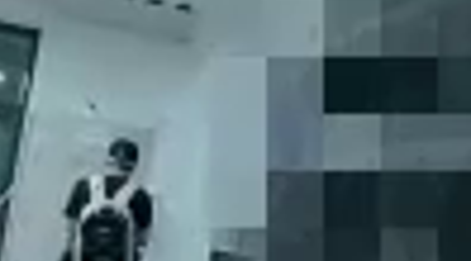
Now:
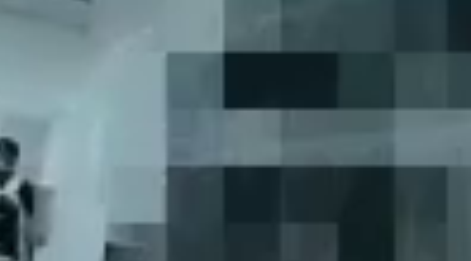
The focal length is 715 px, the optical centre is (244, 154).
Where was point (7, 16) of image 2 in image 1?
[111, 30]
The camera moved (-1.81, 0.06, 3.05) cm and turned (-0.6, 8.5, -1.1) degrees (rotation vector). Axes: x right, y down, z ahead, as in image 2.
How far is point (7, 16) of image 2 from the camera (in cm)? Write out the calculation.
Match in image 1: (111, 30)
Lens distortion: too large to triangulate
Depth ≈ 483.7 cm
